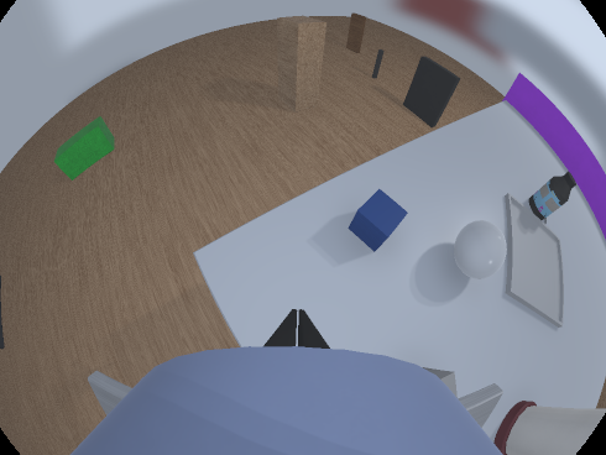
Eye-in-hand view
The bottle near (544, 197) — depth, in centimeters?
The bottle near (544, 197) sits about 24.3 centimeters away.
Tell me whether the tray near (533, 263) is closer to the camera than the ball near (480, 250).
No
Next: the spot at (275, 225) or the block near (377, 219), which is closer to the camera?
The closer one is the block near (377, 219).
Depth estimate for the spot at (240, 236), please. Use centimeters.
Somewhere near 22.9 centimeters.
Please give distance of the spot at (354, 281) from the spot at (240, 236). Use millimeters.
Around 125 millimeters, point to point.
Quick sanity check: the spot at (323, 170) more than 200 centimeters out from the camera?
No
